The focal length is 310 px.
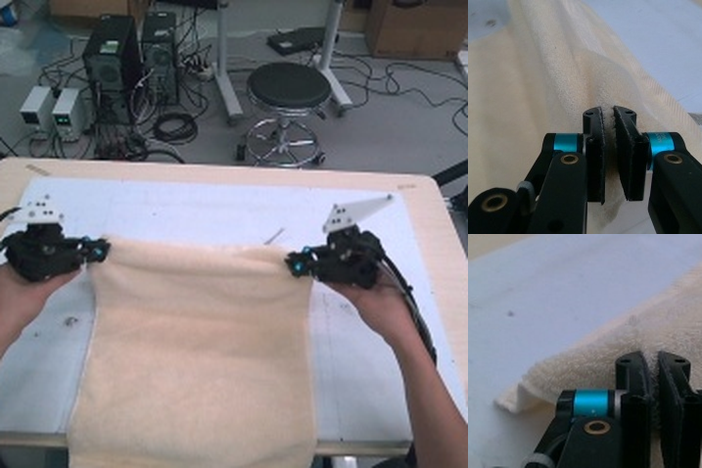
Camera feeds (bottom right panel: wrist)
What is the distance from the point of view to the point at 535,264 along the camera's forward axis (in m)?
0.333

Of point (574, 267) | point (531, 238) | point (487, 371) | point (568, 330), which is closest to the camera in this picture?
point (487, 371)

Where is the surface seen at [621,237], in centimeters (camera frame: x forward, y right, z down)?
(36.9, 4.4, -13.4)

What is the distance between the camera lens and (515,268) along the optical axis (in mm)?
328

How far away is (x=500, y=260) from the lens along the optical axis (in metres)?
0.337

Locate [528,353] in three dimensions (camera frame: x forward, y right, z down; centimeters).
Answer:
(25.7, -4.5, 0.2)

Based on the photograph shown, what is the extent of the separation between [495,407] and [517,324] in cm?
8.2

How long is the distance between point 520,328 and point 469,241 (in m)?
0.158

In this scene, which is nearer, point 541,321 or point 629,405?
point 629,405

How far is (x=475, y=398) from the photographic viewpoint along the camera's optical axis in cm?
23.1

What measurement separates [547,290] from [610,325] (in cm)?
7.5

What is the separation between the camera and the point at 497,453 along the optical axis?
20.4 centimetres

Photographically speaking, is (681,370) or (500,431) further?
(500,431)

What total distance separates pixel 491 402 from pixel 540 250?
192 millimetres

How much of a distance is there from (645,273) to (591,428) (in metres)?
0.280

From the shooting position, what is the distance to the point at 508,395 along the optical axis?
232 mm

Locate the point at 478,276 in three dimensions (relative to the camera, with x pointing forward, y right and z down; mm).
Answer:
(321, -103, -73)

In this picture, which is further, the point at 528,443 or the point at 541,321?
the point at 541,321

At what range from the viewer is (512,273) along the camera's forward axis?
0.324 meters

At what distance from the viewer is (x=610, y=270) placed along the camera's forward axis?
0.329 meters

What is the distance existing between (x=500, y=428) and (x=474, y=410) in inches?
0.97

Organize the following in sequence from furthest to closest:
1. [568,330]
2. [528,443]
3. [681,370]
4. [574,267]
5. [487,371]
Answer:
[574,267] > [568,330] > [487,371] > [528,443] > [681,370]

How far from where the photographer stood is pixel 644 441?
8.0 centimetres
